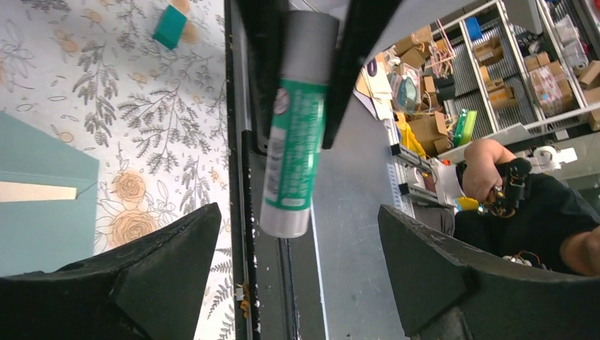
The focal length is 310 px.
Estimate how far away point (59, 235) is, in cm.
23.2
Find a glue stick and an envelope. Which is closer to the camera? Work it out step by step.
Glue stick: at (311, 32), depth ≈ 9.8 cm
Envelope: at (47, 227), depth ≈ 22.8 cm
Depths: 9.8 < 22.8
Answer: glue stick
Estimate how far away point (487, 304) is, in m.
0.062
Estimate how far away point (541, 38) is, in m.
3.244
